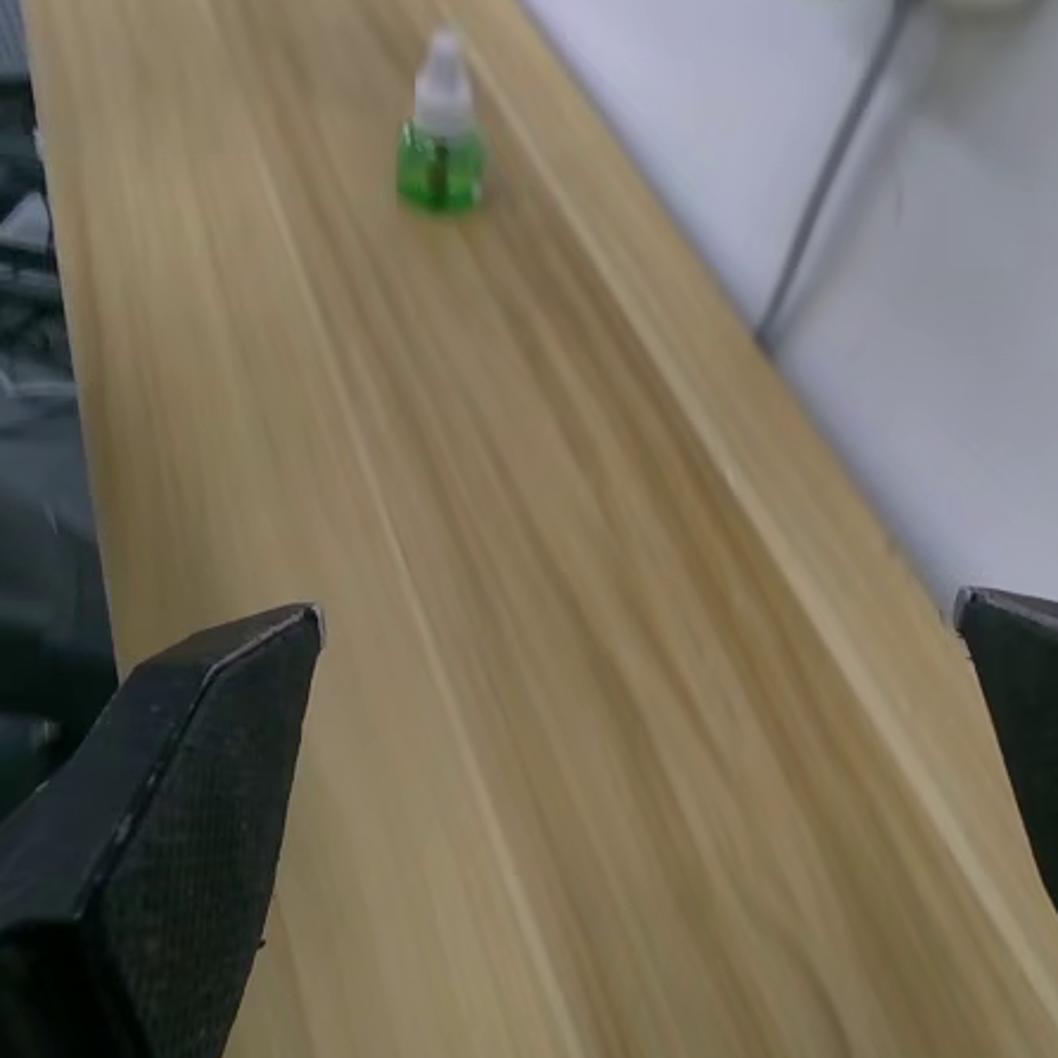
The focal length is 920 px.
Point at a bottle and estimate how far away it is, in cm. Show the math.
Position in the image: (442, 155)
Edges: (442, 32), (442, 212)
Size in the image = 212 - 32 = 180 px
True size ≈ 8.0 cm
Depth = focal length · true size / size in the image = 920 · 8.0 / 180 = 40.9 cm
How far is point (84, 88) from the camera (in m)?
0.478
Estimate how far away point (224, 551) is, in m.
0.332
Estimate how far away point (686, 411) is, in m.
0.395
